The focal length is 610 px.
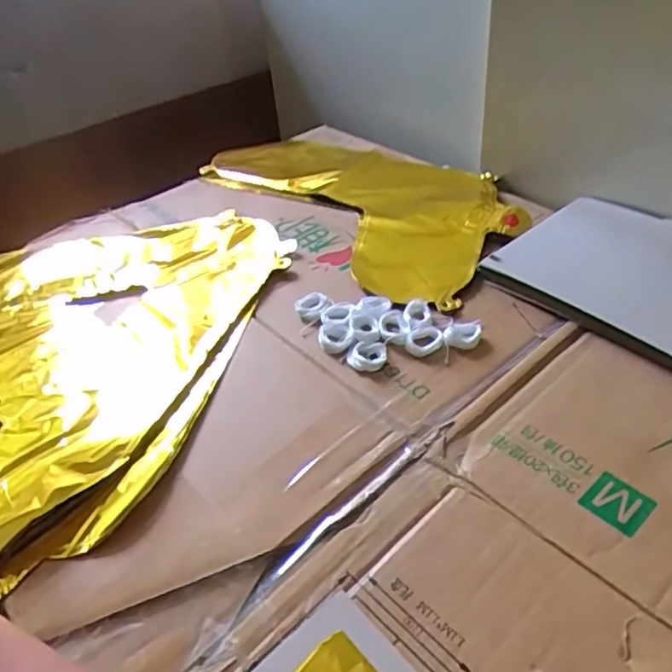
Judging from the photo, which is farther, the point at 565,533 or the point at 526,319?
the point at 526,319

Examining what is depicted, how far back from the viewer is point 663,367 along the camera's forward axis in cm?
45.2

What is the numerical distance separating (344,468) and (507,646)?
0.14m

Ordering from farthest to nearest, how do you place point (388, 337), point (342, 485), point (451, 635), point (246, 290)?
1. point (246, 290)
2. point (388, 337)
3. point (342, 485)
4. point (451, 635)

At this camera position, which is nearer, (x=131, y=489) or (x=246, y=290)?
(x=131, y=489)

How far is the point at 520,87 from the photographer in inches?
26.78

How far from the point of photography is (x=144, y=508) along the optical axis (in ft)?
1.27

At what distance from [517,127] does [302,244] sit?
297 millimetres

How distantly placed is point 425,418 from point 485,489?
0.230ft

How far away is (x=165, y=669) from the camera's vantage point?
32.0cm

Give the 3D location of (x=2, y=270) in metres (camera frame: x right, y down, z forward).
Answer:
(-0.349, -0.068, 0.637)

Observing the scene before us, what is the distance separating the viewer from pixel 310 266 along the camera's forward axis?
1.951ft

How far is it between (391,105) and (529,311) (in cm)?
80.2

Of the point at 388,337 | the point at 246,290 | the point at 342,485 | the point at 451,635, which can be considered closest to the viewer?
the point at 451,635

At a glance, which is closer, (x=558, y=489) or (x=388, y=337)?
(x=558, y=489)

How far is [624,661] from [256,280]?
0.40 metres

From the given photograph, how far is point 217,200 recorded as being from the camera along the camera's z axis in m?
0.70

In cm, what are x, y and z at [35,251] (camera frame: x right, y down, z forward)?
(-32.3, -9.1, 65.5)

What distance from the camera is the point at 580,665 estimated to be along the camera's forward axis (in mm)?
298

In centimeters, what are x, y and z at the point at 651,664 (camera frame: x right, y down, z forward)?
(15.3, 15.9, 29.5)

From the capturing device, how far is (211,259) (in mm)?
596

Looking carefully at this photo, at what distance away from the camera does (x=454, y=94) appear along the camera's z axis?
1157mm

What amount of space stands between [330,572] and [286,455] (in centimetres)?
8.9
